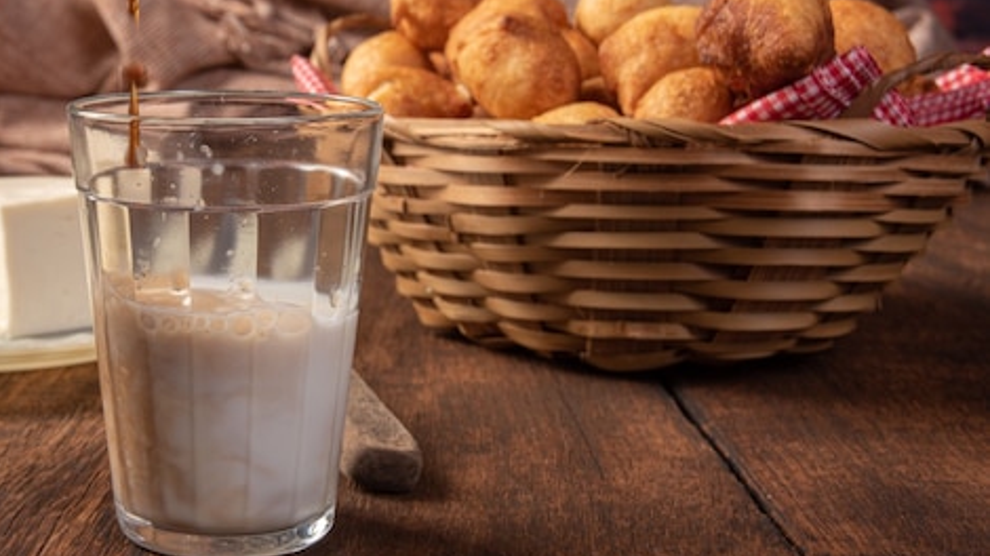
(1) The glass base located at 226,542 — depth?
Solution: Around 47.7 cm
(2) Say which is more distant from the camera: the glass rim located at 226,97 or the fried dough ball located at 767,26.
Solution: The fried dough ball
